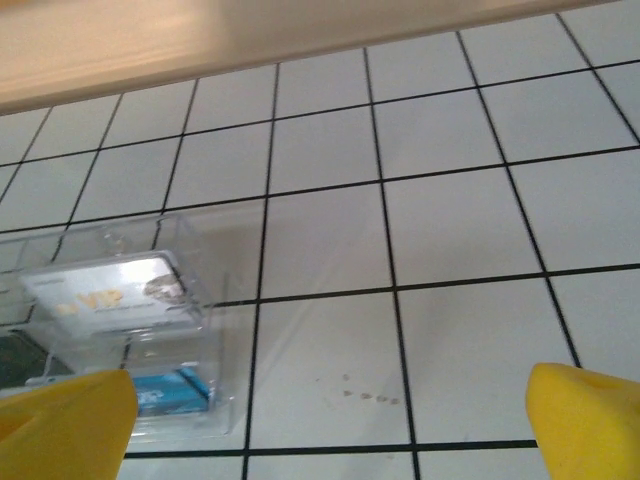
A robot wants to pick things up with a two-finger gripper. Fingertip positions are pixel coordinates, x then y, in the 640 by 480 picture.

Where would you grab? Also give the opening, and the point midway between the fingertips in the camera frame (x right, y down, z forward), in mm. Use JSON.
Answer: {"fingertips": [[168, 421], [176, 362]], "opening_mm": 35, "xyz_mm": [-91, 90, 242]}

